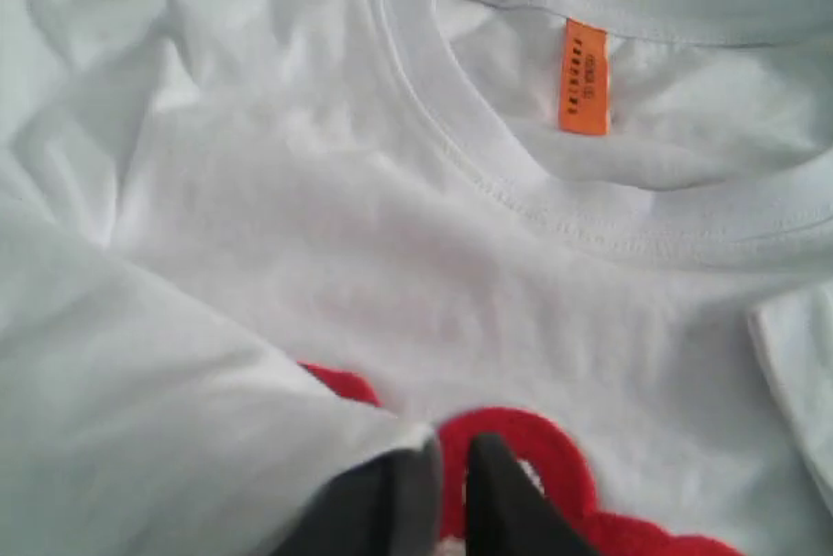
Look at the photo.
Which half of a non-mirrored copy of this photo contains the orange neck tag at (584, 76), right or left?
Right.
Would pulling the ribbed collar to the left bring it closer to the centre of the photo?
Yes.
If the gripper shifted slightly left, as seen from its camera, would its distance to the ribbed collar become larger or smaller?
Larger.
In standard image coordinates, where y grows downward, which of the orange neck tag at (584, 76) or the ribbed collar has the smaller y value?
The orange neck tag.
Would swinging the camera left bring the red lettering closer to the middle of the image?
No.
